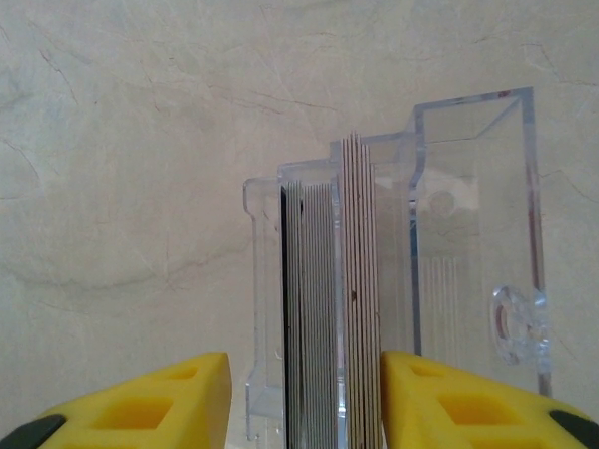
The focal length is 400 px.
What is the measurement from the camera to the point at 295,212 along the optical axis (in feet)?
0.350

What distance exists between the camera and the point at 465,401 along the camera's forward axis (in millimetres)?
70

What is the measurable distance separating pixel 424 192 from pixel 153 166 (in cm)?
14.9

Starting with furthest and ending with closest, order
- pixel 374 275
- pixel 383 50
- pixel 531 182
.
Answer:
1. pixel 383 50
2. pixel 531 182
3. pixel 374 275

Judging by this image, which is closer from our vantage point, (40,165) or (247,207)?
(247,207)

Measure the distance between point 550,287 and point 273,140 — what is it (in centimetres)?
14.1

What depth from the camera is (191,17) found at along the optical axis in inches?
8.73

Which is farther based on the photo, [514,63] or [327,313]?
[514,63]

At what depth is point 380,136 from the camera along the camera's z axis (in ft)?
0.608

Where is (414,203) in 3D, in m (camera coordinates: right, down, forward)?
(0.055, -0.010, 0.190)

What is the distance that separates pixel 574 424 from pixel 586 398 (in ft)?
0.411

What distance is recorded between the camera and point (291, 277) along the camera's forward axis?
0.107 m

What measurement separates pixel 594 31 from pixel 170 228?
21.7 cm

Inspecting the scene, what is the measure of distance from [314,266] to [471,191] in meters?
0.104

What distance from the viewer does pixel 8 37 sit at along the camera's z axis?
0.874 ft

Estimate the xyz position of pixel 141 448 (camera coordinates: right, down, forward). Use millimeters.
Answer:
(-23, 32, 56)

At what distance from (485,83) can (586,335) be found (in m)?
0.112

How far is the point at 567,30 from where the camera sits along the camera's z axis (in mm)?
164

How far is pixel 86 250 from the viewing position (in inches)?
9.29

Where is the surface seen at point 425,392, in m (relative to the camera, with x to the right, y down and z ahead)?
(0.022, 0.030, 0.070)

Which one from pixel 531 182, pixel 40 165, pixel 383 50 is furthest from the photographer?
pixel 40 165

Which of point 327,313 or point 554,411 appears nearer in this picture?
point 554,411

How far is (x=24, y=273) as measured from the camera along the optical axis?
0.251 m
